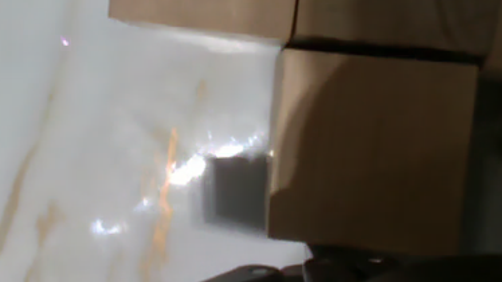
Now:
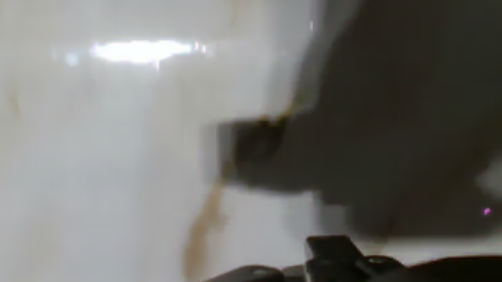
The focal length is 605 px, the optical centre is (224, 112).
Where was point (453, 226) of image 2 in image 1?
out of view
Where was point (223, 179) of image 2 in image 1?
out of view
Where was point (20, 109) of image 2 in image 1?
out of view
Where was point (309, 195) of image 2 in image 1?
out of view
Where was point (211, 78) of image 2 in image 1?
out of view
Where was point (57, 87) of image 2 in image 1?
out of view
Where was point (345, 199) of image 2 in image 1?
out of view
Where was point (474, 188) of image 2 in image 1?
out of view
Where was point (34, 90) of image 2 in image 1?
out of view
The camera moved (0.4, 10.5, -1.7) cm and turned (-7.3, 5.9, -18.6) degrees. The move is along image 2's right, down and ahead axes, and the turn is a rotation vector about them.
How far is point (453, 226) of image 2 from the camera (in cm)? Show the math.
Match in image 1: out of view, so can't triangulate
Depth by eye: about 29.6 cm
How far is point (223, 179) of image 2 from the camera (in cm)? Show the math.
Match in image 1: out of view, so can't triangulate
Depth by eye: about 29.2 cm
